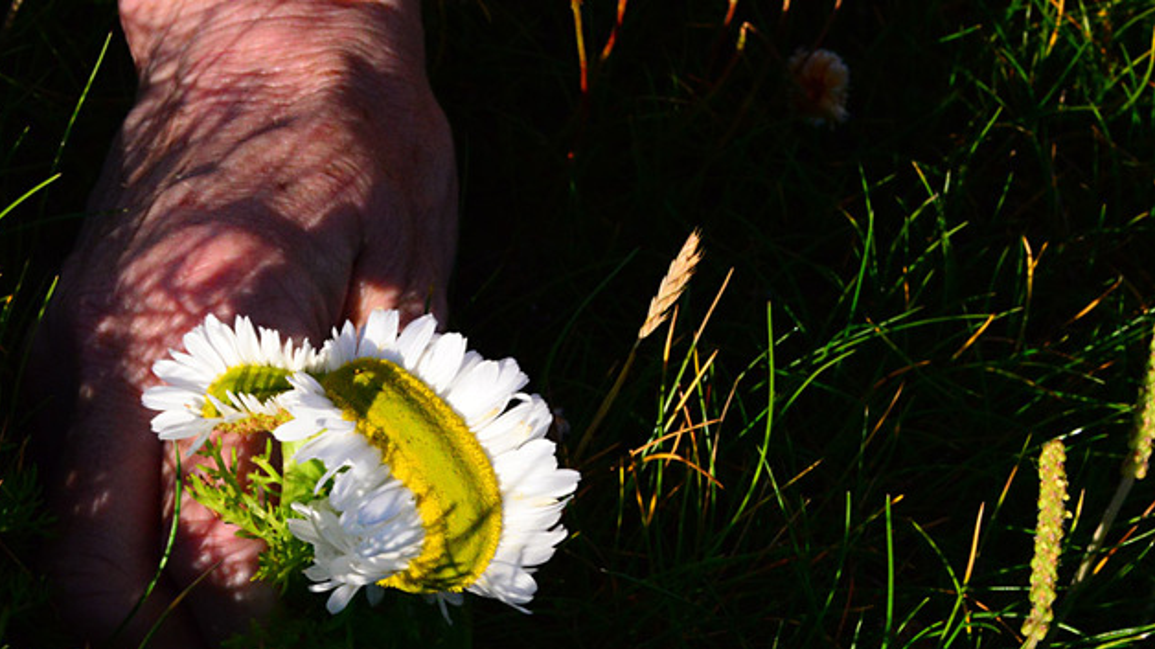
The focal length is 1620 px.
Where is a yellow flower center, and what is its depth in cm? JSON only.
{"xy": [425, 469], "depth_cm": 36.9}
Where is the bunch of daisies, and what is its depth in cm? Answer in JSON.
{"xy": [379, 455], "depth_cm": 36.9}
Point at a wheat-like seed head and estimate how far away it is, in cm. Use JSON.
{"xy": [1154, 387], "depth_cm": 41.1}
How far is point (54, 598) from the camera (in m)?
0.445
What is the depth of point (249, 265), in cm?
46.7
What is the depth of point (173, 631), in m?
0.447
